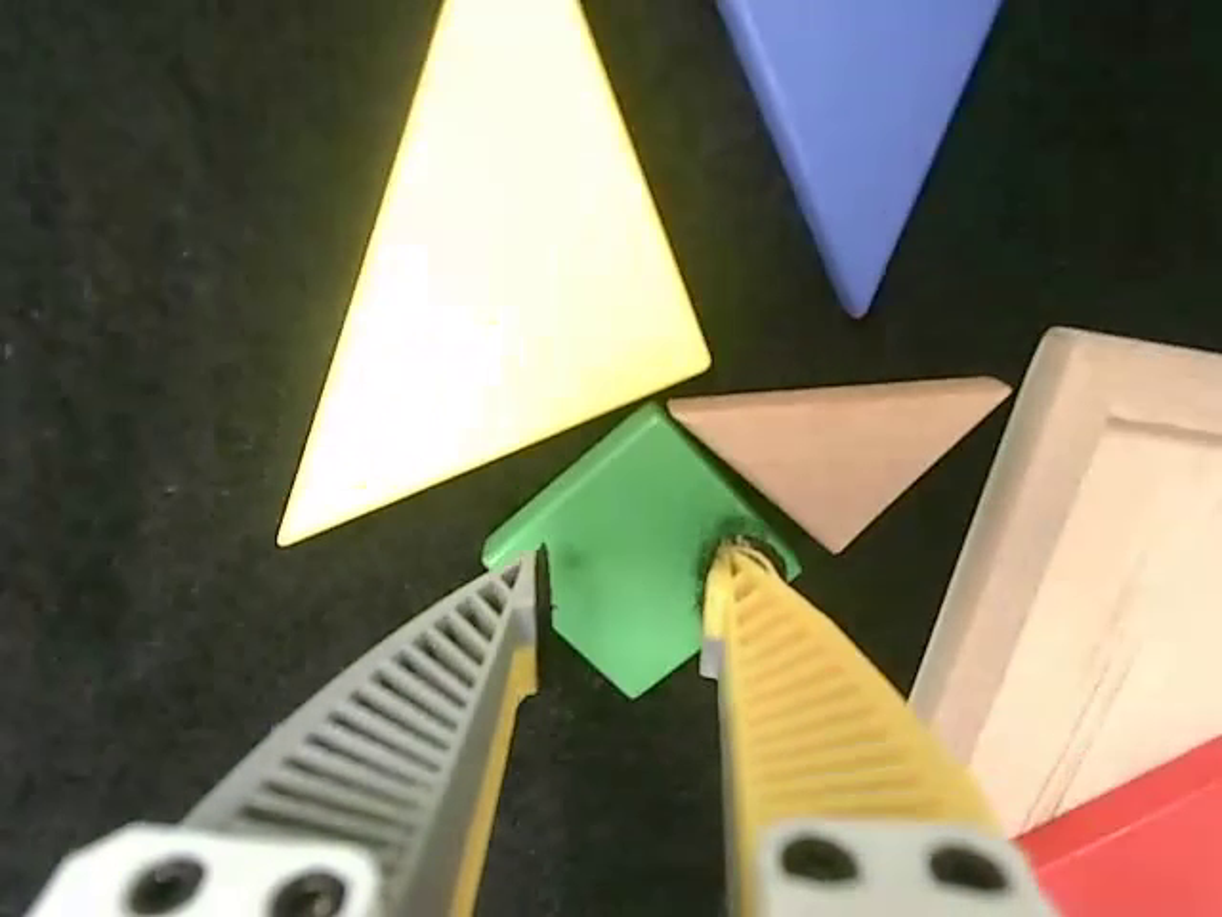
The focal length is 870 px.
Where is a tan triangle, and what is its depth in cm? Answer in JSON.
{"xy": [831, 449], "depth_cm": 12.4}
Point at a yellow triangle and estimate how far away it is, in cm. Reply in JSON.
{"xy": [506, 285], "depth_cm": 11.6}
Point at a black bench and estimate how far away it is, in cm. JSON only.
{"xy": [153, 230], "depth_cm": 11.8}
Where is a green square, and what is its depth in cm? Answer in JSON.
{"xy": [631, 526], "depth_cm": 12.5}
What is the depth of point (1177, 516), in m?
0.135
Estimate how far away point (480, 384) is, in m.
0.121
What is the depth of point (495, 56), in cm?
10.8
